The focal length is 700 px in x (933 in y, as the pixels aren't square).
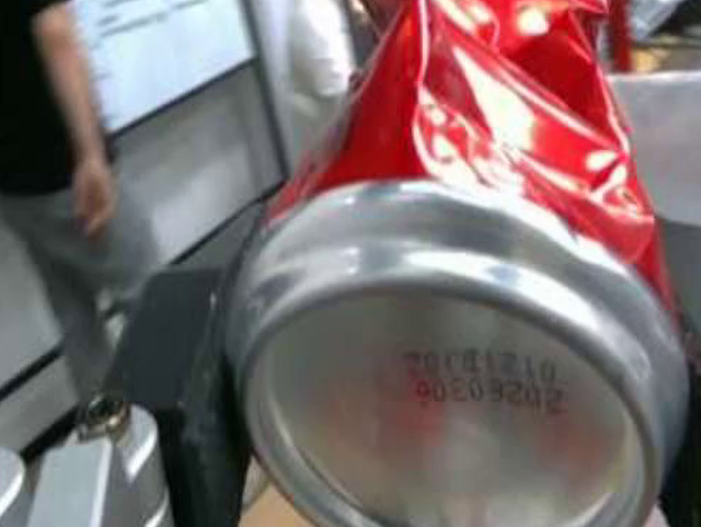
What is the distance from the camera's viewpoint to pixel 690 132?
1.247ft

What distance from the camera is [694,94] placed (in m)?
0.375

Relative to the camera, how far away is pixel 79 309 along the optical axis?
1874 mm

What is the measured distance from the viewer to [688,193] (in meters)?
0.386

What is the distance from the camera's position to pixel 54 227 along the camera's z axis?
67.18 inches

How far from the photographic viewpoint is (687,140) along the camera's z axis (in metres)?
0.382

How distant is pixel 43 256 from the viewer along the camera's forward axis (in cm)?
179.4

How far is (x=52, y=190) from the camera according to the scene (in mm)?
1672

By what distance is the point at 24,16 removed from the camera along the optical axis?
152.9cm
